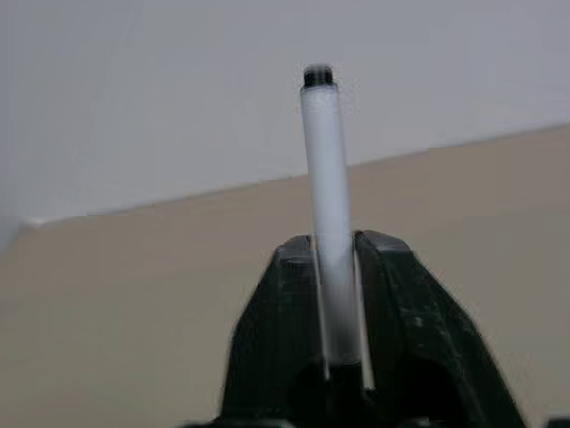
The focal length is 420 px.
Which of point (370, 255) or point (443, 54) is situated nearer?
point (370, 255)

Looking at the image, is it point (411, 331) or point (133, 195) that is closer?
point (411, 331)

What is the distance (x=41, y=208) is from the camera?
0.636 meters

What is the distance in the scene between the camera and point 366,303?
0.282ft

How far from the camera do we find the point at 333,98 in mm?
92

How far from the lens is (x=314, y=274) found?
77mm

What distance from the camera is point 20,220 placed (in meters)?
0.645

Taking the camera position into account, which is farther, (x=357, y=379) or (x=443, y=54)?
(x=443, y=54)

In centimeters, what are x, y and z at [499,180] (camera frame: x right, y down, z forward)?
(23.3, -3.6, 44.9)

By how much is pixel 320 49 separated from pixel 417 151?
18.1 centimetres

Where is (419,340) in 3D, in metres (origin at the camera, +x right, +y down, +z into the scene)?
(0.020, 0.019, 0.064)

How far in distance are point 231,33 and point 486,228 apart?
369 millimetres

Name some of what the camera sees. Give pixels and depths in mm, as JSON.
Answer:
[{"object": "black-capped marker", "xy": [326, 187], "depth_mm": 94}]

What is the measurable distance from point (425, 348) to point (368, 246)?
0.091ft

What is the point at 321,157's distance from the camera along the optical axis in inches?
3.68

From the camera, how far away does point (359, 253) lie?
9.3cm

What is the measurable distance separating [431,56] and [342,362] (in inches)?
20.74

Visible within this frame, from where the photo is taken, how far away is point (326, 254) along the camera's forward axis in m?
0.094
